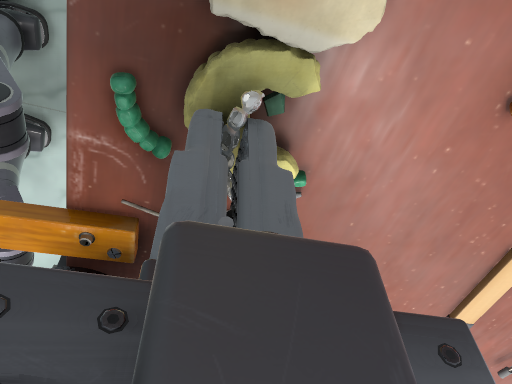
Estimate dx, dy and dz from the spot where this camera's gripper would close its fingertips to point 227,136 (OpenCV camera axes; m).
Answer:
(0.000, -0.003, -0.004)

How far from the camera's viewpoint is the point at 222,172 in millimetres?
120

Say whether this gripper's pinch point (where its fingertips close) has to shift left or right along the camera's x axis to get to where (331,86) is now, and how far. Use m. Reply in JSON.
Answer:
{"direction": "right", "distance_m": 0.044}

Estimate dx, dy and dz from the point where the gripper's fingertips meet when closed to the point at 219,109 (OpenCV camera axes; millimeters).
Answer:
(-4, -15, 6)

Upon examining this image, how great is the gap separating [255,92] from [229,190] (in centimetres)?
4.1

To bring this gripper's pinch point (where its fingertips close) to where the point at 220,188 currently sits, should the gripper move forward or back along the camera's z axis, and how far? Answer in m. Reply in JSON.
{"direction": "back", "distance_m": 0.043}

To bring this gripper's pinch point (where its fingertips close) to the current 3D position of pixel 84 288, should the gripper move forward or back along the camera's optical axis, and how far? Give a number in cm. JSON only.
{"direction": "back", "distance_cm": 8.8}

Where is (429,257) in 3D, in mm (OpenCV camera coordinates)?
(109, 41, 256)

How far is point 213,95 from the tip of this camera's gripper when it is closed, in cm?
2.1

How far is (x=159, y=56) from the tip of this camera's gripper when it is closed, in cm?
4.9

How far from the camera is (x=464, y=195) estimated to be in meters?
0.224

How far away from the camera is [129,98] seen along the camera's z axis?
173mm

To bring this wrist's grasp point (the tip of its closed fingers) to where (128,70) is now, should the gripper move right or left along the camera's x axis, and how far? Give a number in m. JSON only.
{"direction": "left", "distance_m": 0.043}

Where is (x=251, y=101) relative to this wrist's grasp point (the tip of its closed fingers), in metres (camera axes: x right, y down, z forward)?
(0.009, -0.015, -0.009)

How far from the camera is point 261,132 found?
141mm

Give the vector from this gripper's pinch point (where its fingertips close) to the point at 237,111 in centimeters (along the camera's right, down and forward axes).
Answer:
(0.4, -1.1, -0.9)

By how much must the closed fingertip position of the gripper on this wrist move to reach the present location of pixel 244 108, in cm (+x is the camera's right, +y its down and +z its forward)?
(0.7, -1.1, -1.4)

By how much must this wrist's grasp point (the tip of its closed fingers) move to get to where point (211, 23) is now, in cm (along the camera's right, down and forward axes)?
(-0.7, -4.8, 0.4)
